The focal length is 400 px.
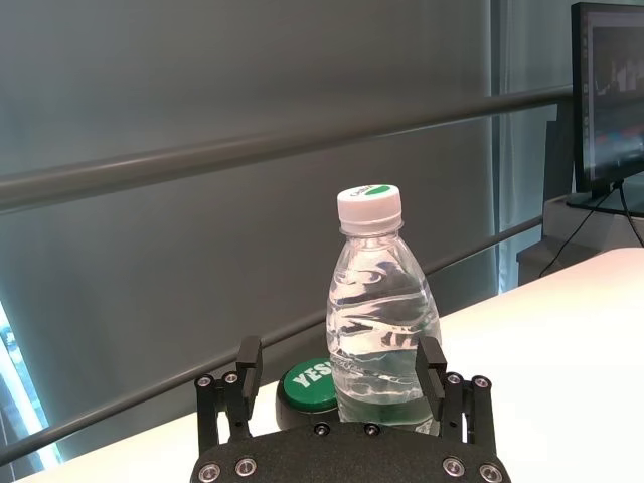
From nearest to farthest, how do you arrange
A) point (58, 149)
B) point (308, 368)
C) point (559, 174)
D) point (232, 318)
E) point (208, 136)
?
point (308, 368)
point (58, 149)
point (208, 136)
point (232, 318)
point (559, 174)

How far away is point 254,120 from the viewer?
834mm

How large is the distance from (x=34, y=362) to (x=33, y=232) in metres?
0.247

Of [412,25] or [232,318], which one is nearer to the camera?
[232,318]

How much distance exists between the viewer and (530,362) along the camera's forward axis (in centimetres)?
38.9

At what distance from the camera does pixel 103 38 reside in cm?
67.3

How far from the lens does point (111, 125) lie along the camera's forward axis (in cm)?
70.5

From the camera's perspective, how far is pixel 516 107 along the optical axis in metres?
0.938

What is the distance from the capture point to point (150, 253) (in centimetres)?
78.0

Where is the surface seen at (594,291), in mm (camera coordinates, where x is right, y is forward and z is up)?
(351, 497, -64)

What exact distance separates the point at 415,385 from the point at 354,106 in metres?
0.858

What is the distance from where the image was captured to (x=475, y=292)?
133.6cm

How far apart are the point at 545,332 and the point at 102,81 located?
779mm

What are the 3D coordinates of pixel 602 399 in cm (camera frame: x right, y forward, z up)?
(24.0, 33.0, -13.5)

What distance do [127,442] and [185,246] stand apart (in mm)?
493

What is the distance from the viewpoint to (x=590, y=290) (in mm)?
501

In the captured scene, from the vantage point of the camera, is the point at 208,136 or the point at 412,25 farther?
the point at 412,25

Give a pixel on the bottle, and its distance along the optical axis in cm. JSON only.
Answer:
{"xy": [379, 311], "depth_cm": 18.5}
